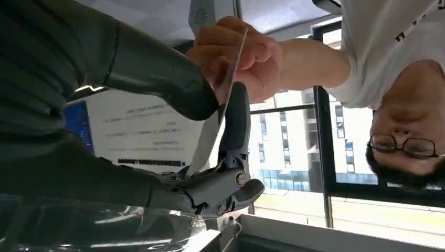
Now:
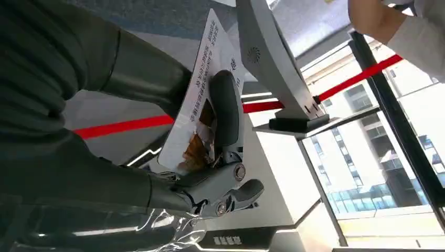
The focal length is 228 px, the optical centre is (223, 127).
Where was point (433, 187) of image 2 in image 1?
[330, 179]
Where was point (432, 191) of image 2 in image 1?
[329, 184]
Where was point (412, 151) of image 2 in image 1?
[327, 150]
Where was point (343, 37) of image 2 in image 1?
[306, 29]
